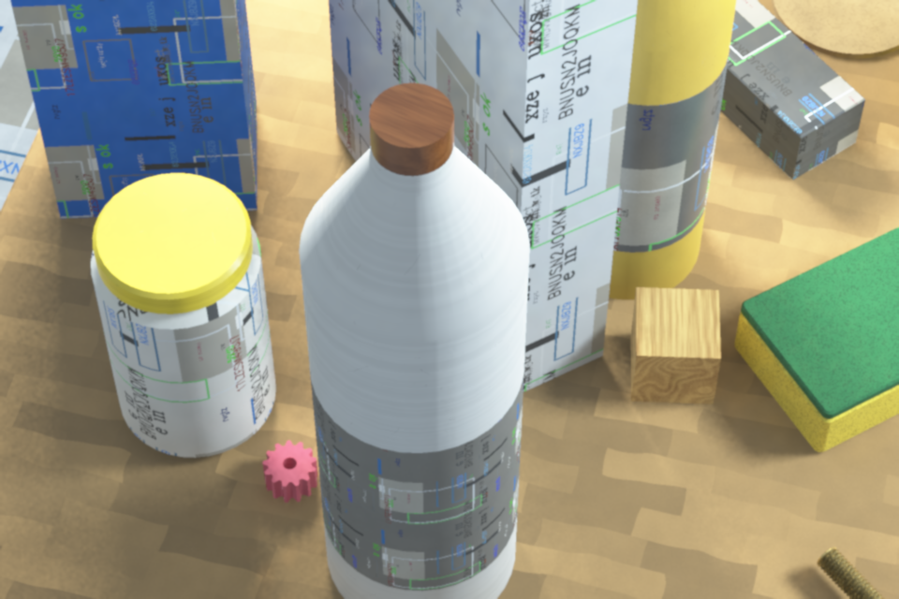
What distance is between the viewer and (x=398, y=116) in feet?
2.625

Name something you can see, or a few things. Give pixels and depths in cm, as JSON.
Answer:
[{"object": "gear", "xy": [290, 471], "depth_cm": 106.1}, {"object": "jar", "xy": [184, 314], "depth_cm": 98.8}]

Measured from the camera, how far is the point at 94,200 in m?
1.155

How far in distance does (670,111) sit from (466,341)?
220 mm

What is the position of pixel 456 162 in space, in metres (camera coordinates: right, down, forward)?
(0.003, -0.050, 0.821)

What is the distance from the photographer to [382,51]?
1069 mm

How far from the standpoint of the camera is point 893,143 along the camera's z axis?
1.195 m

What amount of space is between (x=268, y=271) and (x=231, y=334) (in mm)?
141

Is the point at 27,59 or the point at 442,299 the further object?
the point at 27,59

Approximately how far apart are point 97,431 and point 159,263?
0.140 m

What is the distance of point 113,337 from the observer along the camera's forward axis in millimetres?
1017

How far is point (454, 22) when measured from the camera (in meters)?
0.962

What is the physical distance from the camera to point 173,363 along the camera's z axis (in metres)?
1.010

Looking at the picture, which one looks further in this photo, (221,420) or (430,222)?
(221,420)

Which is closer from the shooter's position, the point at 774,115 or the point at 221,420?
the point at 221,420

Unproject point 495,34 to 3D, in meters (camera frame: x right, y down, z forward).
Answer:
(0.019, -0.108, 0.922)

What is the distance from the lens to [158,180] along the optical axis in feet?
3.318

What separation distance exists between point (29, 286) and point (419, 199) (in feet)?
1.264
